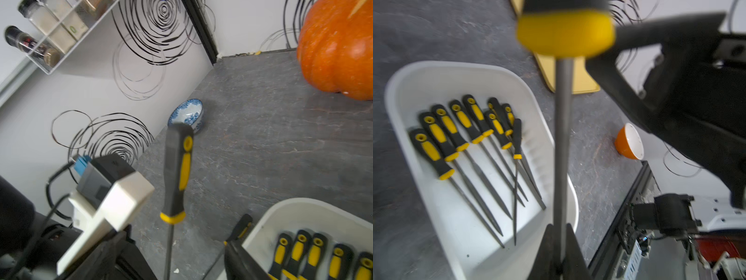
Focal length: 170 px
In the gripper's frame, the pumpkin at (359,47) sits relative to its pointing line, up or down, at 10.3cm up.
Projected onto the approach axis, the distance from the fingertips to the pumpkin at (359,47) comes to 20.0cm.
